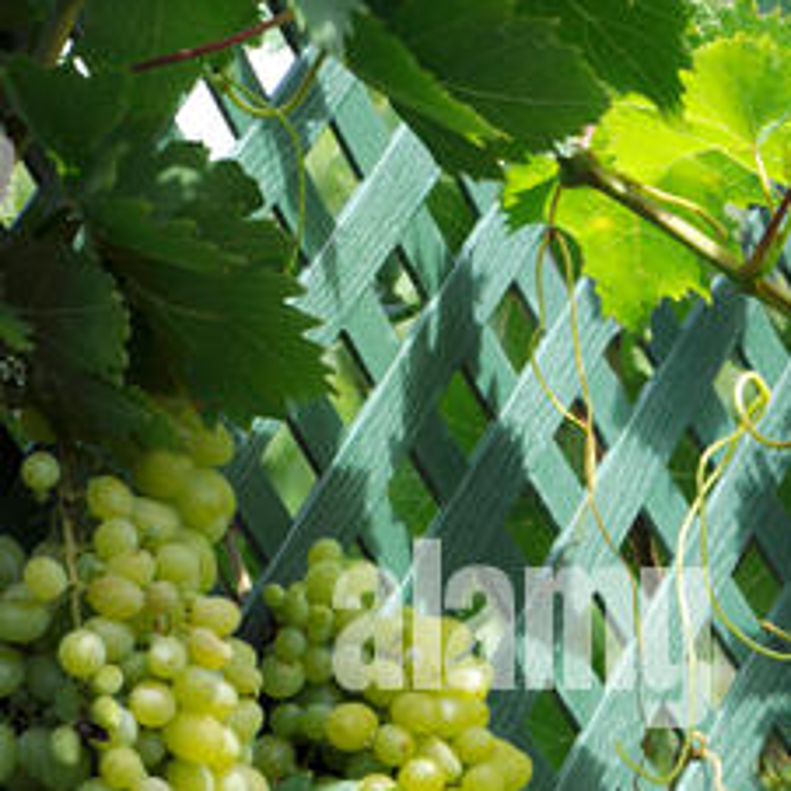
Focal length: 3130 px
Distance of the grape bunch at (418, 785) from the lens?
115.6 cm
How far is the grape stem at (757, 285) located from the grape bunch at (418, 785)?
27.6 cm
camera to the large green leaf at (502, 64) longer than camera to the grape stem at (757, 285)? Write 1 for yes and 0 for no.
0
